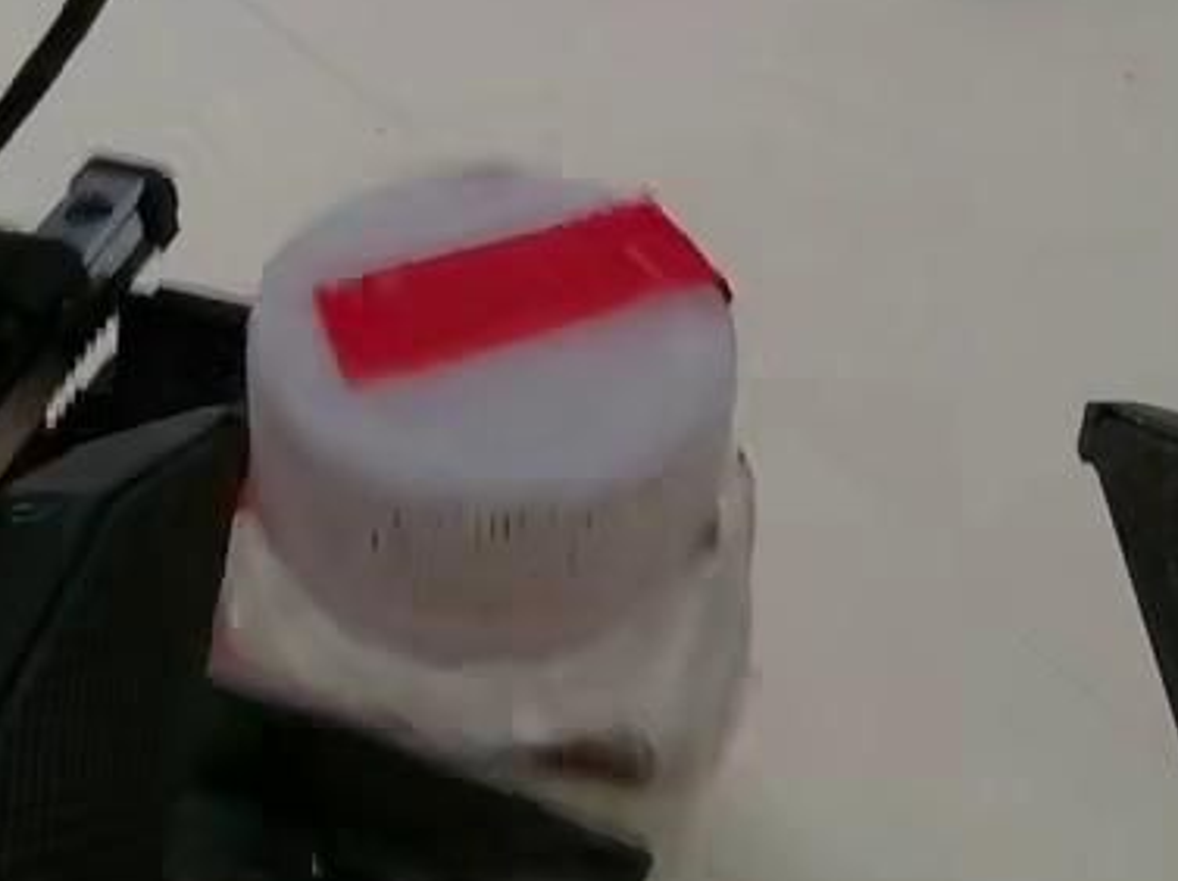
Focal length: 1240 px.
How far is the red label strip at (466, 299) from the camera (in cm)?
11.2
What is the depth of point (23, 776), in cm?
6.2
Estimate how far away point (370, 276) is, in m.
0.11
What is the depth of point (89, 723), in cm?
6.9
